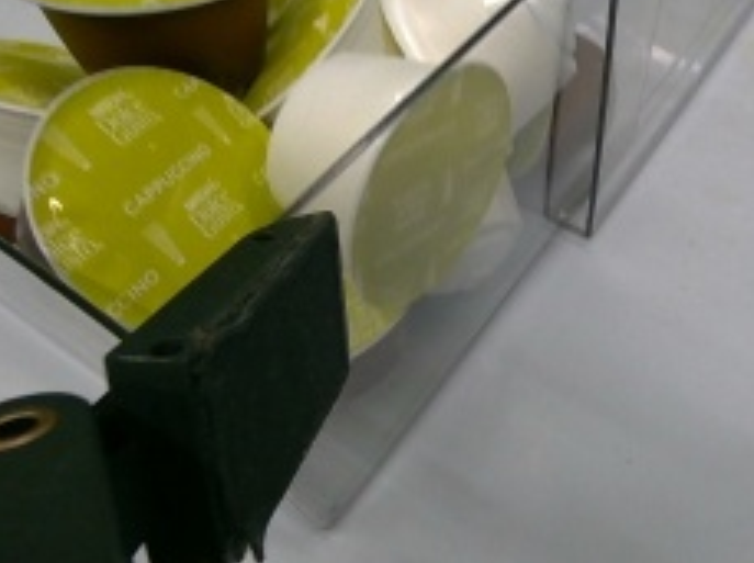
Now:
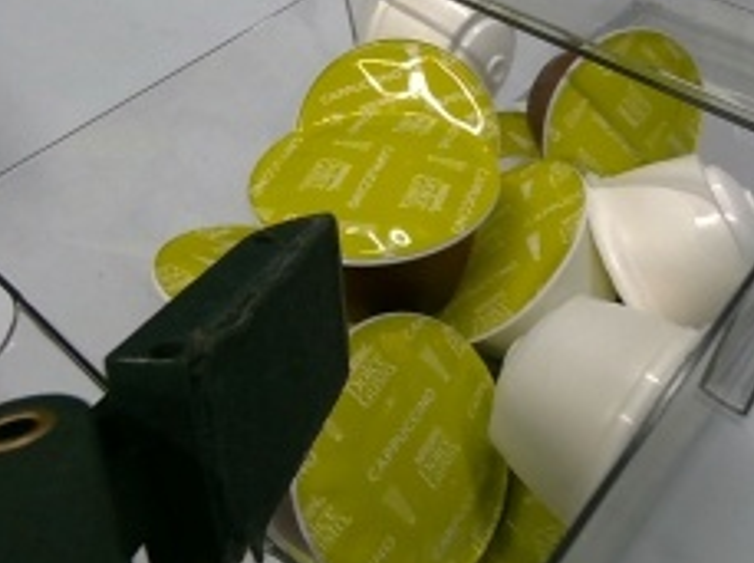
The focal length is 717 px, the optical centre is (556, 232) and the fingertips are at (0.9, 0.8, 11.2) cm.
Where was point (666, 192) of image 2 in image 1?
out of view
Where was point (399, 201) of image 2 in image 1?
out of view
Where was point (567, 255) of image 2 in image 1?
[347, 21]
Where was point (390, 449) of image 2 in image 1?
[152, 189]
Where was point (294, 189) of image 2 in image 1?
out of view
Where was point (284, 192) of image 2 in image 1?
out of view
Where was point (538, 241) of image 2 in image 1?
[326, 19]
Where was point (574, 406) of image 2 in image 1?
[333, 137]
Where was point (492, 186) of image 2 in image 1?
out of view
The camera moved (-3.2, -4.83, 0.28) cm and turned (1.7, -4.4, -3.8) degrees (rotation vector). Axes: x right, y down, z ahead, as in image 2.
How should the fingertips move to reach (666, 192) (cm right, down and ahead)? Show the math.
In image 1: out of view, so can't triangulate
Depth by eye ~ 16.7 cm
Right of the camera = (x - centre x) * depth / focal length = (666 - 556) * 16.7 / 717 = 2.6 cm
Down from the camera = (y - centre y) * depth / focal length = (192 - 232) * 16.7 / 717 = -0.9 cm
From the fingertips = (right, down, depth) - fingertips = (2.6, -0.9, 16.7) - (0.9, 0.8, 11.2) = (1.7, -1.7, 5.5) cm
Would the fingertips close on that exact spot? no
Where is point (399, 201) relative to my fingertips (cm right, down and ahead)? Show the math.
In image 1: out of view, so can't triangulate
Depth by eye ~ 14.9 cm
Right of the camera = (x - centre x) * depth / focal length = (399 - 556) * 14.9 / 717 = -3.3 cm
Down from the camera = (y - centre y) * depth / focal length = (201 - 232) * 14.9 / 717 = -0.6 cm
From the fingertips = (right, down, depth) - fingertips = (-3.3, -0.6, 14.9) - (0.9, 0.8, 11.2) = (-4.2, -1.4, 3.7) cm
Would the fingertips close on that exact spot? no
